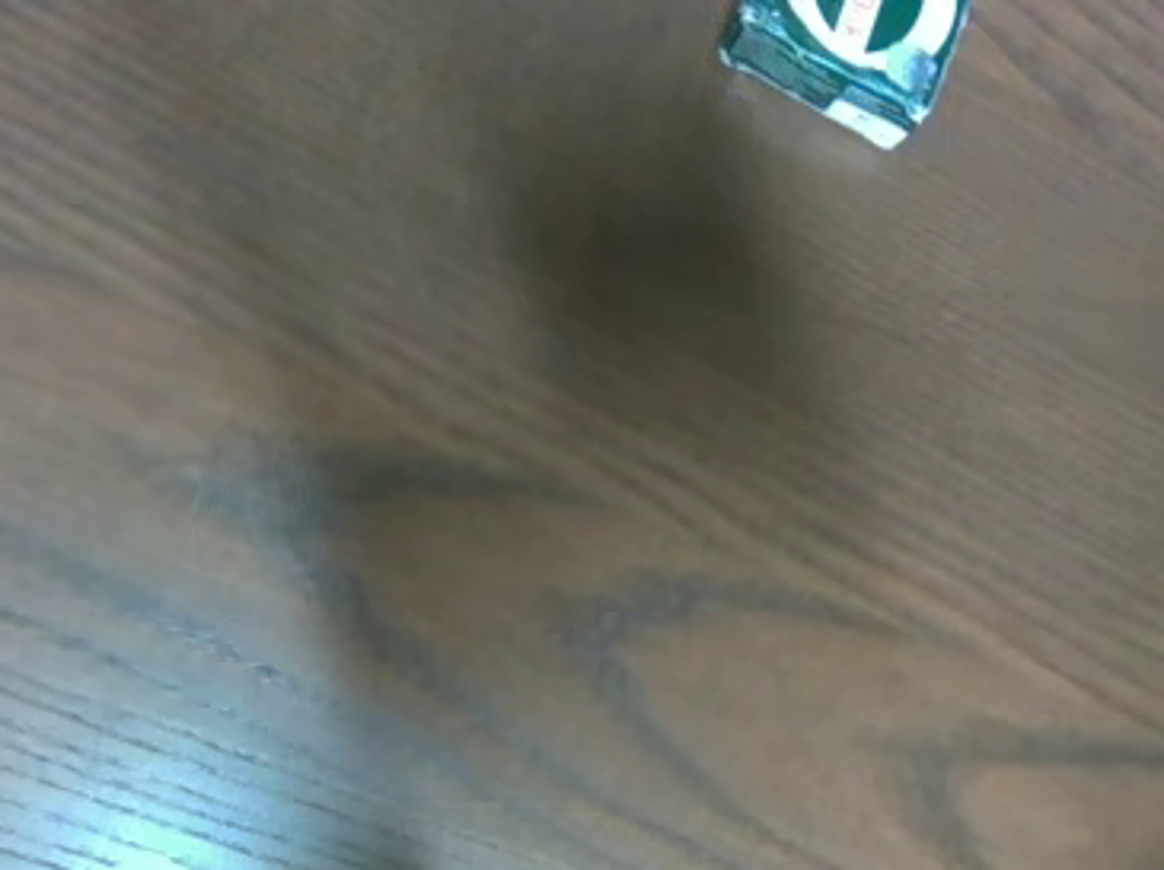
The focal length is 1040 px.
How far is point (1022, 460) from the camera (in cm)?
32.5
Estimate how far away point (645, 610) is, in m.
0.291
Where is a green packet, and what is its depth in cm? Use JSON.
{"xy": [849, 52], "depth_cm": 29.0}
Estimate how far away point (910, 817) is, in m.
0.308
